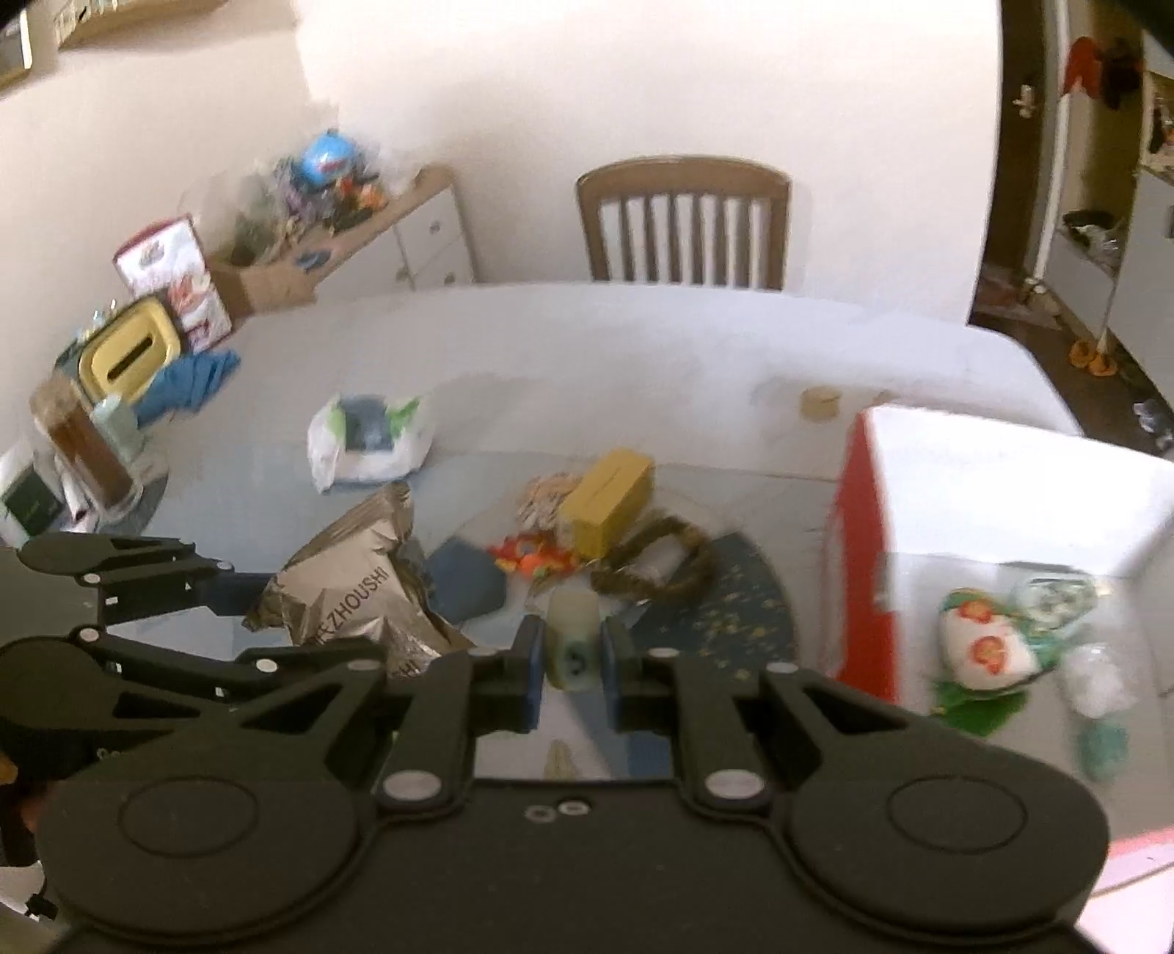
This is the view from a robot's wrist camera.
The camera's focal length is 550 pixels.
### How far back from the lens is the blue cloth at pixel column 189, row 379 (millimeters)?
It's roughly 586 millimeters from the lens.

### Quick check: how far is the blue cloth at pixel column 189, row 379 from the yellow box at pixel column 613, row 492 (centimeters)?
It's about 61.9 centimeters.

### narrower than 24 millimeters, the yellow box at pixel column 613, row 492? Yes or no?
no

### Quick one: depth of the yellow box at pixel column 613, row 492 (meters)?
Estimated at 0.332 meters.

